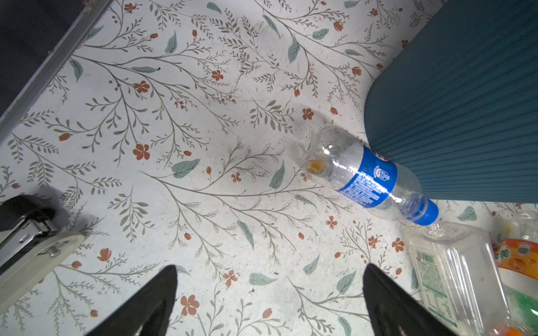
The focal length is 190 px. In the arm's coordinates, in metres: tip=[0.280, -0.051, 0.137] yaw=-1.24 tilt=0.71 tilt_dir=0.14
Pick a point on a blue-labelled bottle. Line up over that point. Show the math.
Blue-labelled bottle: at (363, 174)
Where the gripper would land: (250, 242)
Gap right in the picture ≈ 0.109 m
Gap up in the picture ≈ 0.064 m
Picture right, in the arm's axes = (cos(yaw), sin(yaw)) = (cos(-1.24), sin(-1.24)) = (0.325, -0.946)
Picture up, in the arm's axes = (-sin(yaw), cos(yaw)) = (0.946, 0.325)
Move = gap right · picture right + gap up · picture up = 0.109 · (0.325, -0.946) + 0.064 · (0.946, 0.325) = (0.096, -0.082) m
Target = tip + move = (0.280, -0.051) + (0.096, -0.082) = (0.376, -0.133) m
Distance to move = √(0.096² + (-0.082)²) = 0.126 m
Already lined up (within 0.02 m)? 0.126 ≥ 0.02, so no
